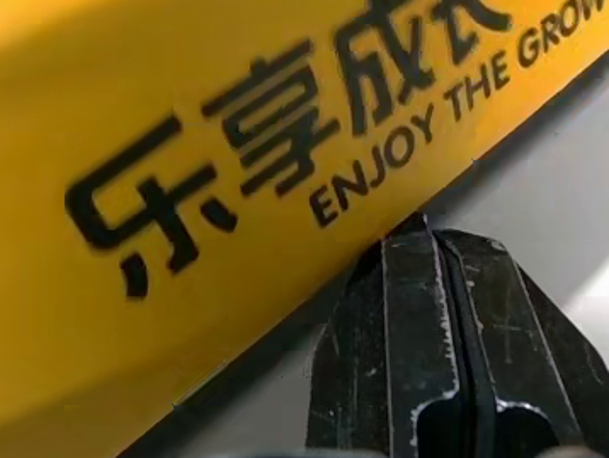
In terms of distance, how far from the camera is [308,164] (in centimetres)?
7.1

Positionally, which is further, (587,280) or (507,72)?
(587,280)

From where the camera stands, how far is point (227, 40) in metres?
0.073

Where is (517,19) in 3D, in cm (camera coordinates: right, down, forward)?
(2.6, -2.5, 7.8)

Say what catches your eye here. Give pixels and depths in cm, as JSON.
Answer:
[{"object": "lettered lid", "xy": [273, 113], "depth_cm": 6.9}]

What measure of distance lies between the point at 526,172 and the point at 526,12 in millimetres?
53

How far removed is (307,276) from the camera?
0.079 meters

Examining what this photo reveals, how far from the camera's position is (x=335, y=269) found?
0.081 meters

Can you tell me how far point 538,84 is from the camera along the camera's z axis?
0.087m

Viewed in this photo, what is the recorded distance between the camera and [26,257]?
73 mm

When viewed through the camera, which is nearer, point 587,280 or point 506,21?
point 506,21

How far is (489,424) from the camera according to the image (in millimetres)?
61

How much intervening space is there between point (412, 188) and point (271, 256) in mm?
20

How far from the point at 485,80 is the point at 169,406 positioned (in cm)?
5.3

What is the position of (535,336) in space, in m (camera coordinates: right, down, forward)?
(0.024, 0.011, 0.068)

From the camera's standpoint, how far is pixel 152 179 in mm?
70

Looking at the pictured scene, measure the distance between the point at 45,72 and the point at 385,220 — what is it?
40 millimetres
